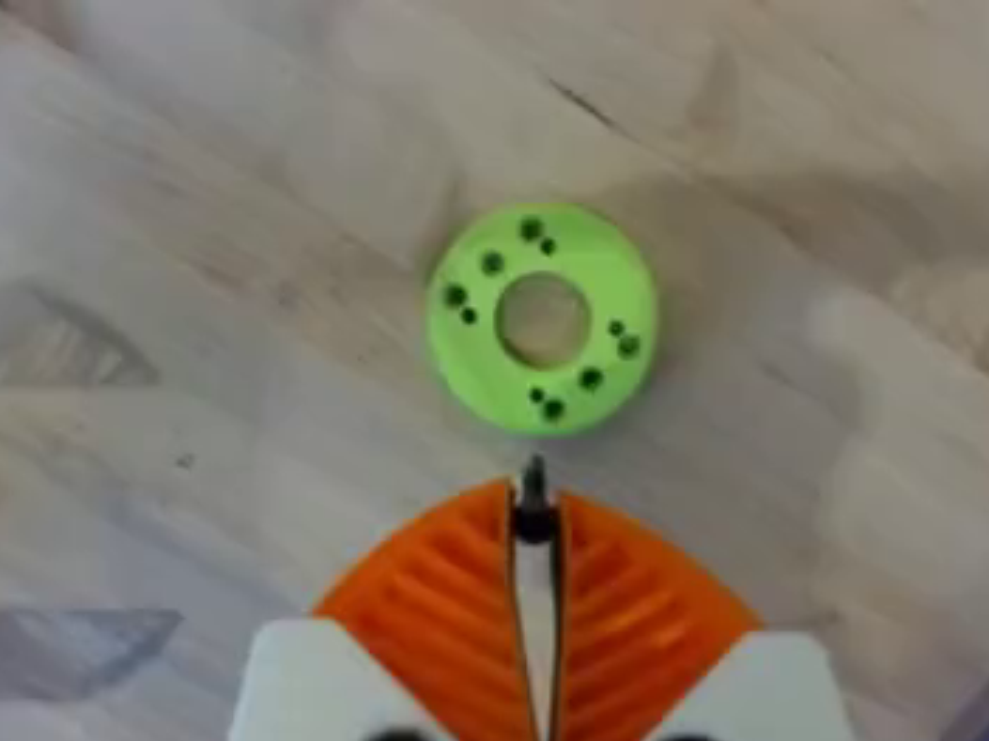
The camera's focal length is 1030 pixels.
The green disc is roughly nine centimetres across.
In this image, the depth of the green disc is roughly forty-one centimetres.
